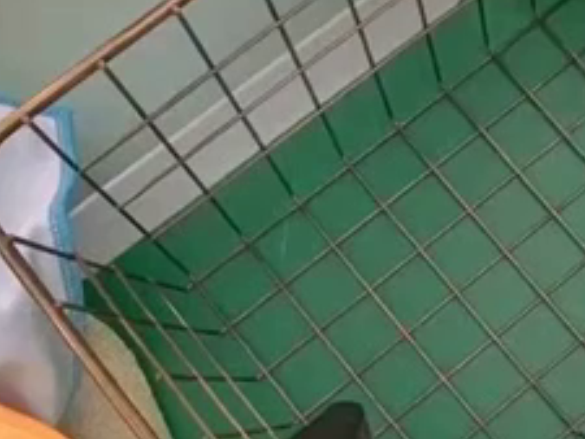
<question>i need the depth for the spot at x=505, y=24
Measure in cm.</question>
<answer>~39.6 cm</answer>
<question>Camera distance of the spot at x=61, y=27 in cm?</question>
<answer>~42.9 cm</answer>
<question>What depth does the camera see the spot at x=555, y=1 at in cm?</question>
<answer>~39.6 cm</answer>
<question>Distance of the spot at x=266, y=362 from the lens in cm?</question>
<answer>~36.8 cm</answer>
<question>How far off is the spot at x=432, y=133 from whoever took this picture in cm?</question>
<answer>~38.7 cm</answer>
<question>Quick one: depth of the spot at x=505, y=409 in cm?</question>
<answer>~34.4 cm</answer>
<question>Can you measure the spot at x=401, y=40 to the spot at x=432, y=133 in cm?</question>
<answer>~4.4 cm</answer>
